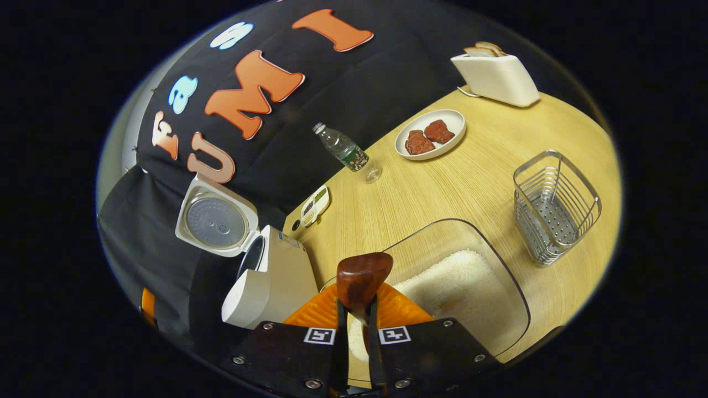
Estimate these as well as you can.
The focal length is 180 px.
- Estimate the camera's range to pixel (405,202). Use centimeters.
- 36.0 cm.
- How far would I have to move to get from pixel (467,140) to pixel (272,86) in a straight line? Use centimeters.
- 63.6 cm.
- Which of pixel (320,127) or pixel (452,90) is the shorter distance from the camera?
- Pixel (320,127).
